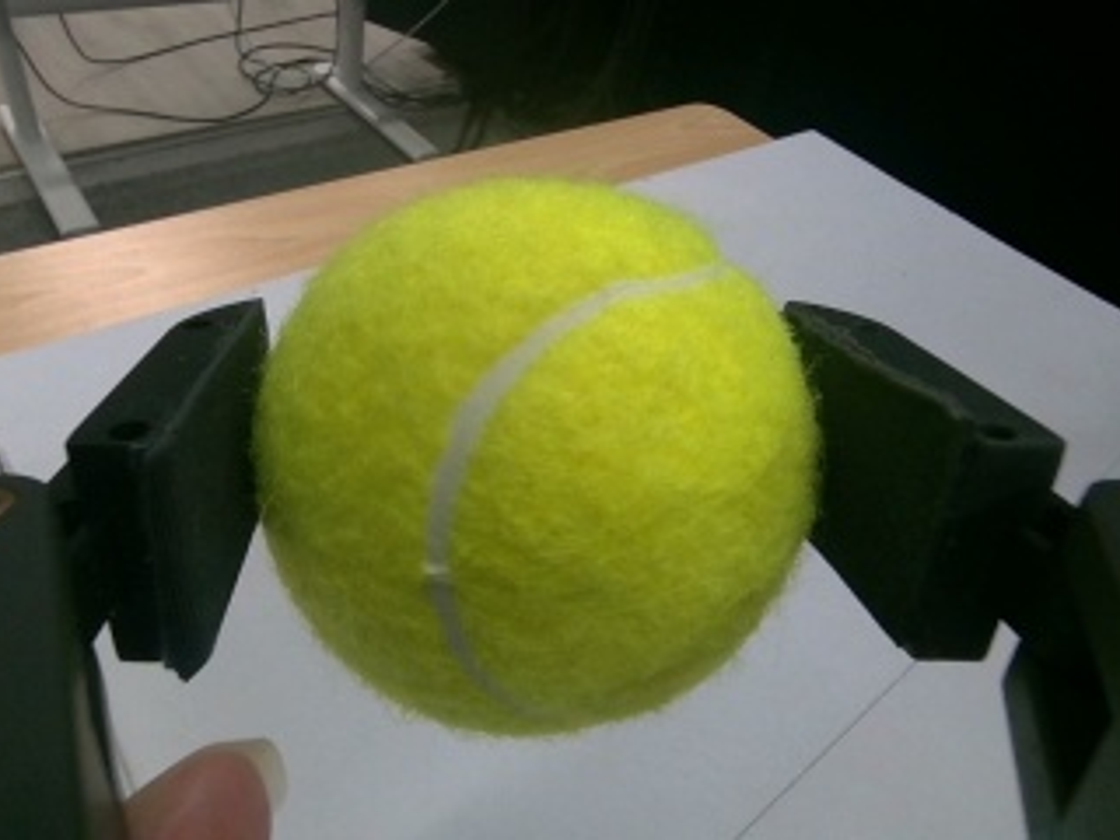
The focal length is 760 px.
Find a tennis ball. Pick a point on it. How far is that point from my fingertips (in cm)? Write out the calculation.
Where the fingertips would meet: pixel (505, 387), depth ≈ 10.8 cm
Tennis ball: pixel (537, 432), depth ≈ 7.5 cm
Forward = object depth − fingertip depth = 7.5 − 10.8 = -3.3 cm
Right of the fingertips ≈ 0.2 cm
Down from the fingertips ≈ 0.6 cm
Distance = √(forward² + right² + down²) = √((-3.3)² + 0.2² + 0.6²) = 3.4 cm
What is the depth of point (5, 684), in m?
0.054
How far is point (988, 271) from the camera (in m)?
0.492
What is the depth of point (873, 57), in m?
1.145
